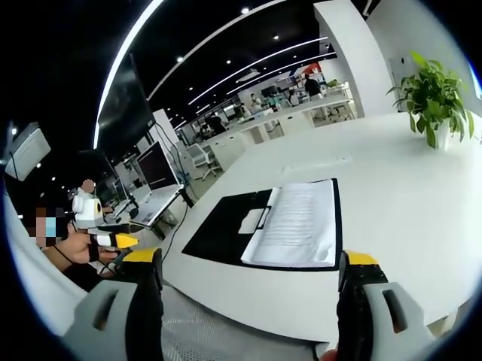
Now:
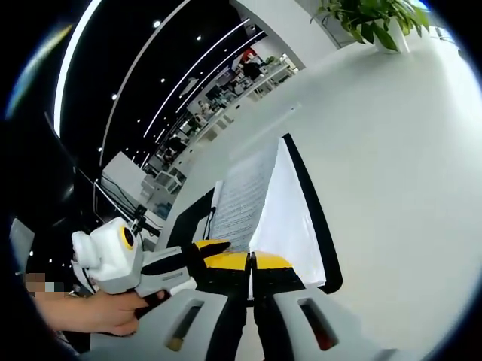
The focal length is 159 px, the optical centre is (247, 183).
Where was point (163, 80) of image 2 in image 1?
[228, 62]
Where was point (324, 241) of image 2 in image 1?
[338, 248]
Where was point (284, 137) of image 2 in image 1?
[332, 179]
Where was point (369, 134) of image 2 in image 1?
[380, 206]
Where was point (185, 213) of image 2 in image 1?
[233, 199]
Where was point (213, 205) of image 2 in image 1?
[270, 204]
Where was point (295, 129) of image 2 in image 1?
[342, 177]
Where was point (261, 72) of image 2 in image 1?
[320, 91]
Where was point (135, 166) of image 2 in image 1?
[170, 127]
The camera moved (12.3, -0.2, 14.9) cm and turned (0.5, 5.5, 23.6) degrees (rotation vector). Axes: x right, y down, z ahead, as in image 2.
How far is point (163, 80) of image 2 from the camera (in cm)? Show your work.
Same point in image 1: (228, 62)
Lens distortion: too large to triangulate
Depth ≈ 317.6 cm
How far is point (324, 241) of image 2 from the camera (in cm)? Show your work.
Same point in image 1: (338, 248)
Lens distortion: too large to triangulate
Depth ≈ 13.7 cm
